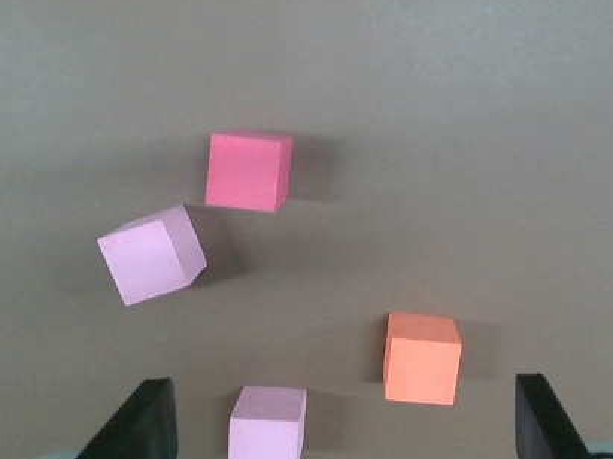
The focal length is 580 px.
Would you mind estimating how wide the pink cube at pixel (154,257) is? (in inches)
I'd estimate 3.1 in.

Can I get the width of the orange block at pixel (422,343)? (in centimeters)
Approximately 6.6 cm.

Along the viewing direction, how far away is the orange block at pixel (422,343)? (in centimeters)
Looks like 50.7 cm.

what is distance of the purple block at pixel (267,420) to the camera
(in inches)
Maybe 20.4 in.

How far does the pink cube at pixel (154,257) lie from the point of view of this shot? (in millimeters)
About 489 mm.

